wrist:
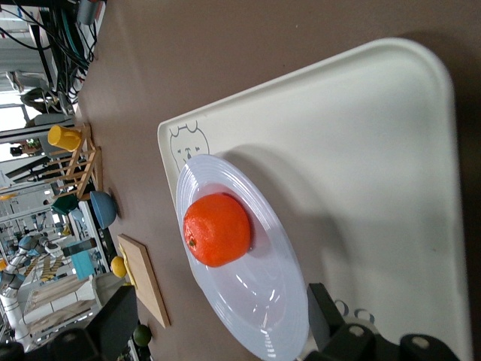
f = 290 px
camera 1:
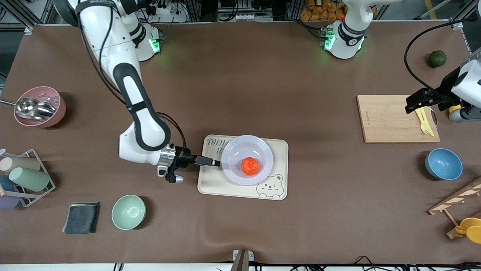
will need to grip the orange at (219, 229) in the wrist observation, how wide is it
0.068 m
